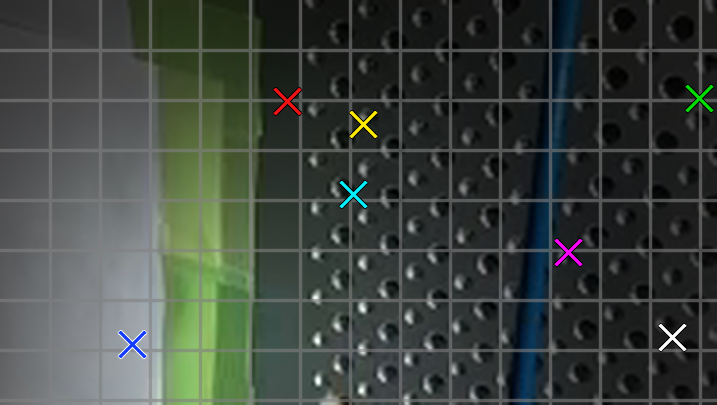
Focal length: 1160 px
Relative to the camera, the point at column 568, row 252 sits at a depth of 17 in.
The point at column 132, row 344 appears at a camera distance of 21 in.
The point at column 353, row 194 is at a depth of 18 in.
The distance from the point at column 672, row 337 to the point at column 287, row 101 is 7 in.
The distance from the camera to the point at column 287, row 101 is 18 in.
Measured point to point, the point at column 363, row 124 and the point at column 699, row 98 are 5 in apart.
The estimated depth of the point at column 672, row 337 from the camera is 17 in.
